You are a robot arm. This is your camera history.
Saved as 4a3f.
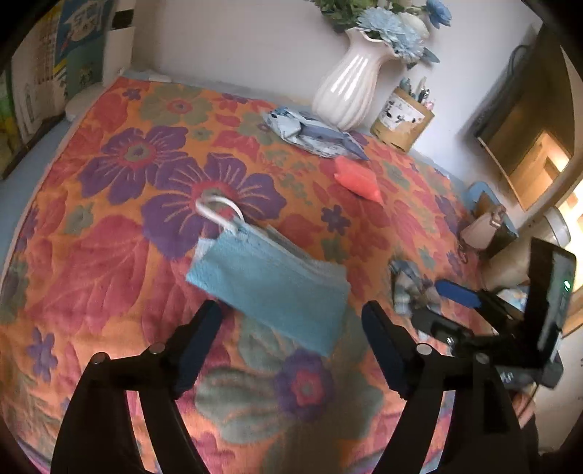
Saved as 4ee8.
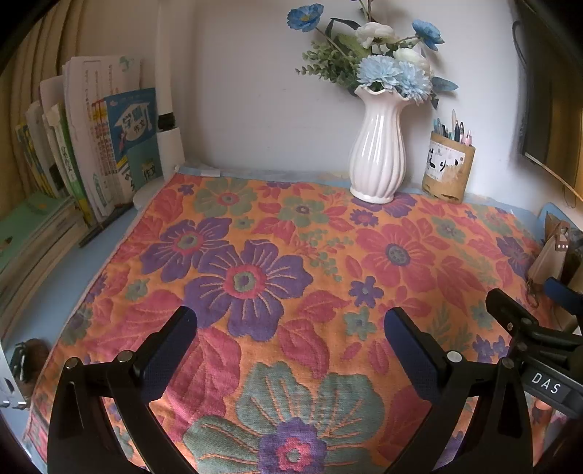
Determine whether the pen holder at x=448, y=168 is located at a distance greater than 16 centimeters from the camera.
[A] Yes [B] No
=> A
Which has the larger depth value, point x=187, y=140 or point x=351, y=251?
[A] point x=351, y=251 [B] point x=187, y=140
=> B
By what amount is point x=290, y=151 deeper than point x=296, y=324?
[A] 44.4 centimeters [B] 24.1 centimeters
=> B
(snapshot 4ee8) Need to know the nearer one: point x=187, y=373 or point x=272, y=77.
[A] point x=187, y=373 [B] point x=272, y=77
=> A
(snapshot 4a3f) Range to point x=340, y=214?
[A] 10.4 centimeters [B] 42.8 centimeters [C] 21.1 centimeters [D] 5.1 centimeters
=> C
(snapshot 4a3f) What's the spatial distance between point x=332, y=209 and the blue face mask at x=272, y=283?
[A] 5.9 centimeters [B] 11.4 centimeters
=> B
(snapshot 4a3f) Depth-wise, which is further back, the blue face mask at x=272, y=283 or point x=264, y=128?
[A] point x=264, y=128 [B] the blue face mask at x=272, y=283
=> A
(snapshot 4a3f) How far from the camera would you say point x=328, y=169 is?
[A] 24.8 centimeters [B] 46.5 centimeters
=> A
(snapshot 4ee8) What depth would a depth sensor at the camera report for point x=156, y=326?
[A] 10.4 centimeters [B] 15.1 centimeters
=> B
